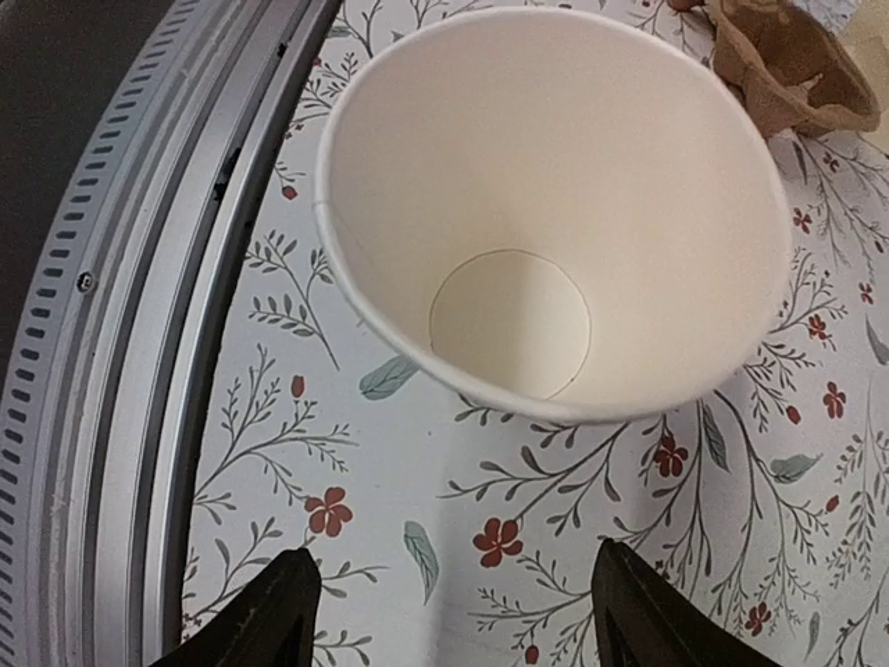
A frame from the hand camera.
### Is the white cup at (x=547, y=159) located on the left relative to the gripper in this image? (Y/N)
N

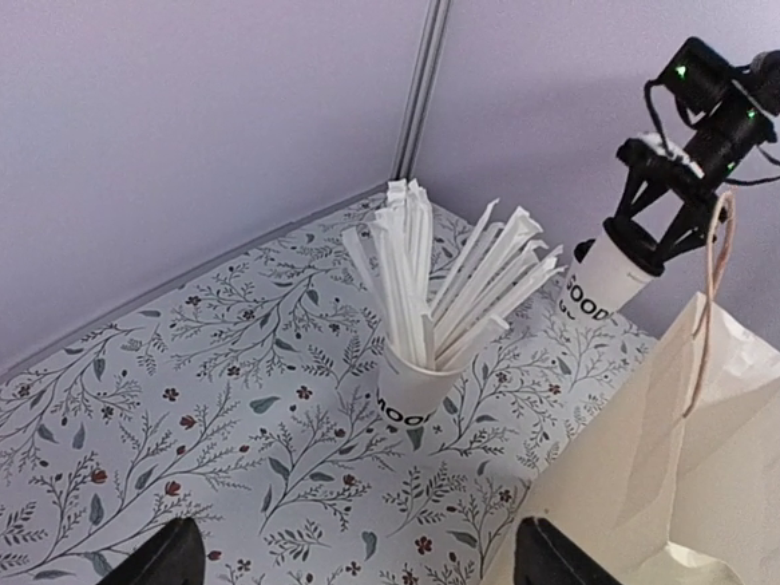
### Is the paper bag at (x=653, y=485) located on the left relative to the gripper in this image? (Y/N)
N

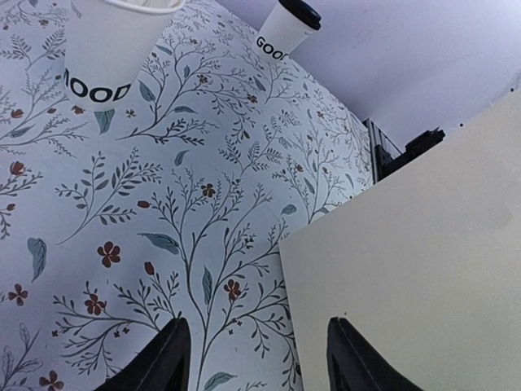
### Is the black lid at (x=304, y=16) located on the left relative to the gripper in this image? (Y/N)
N

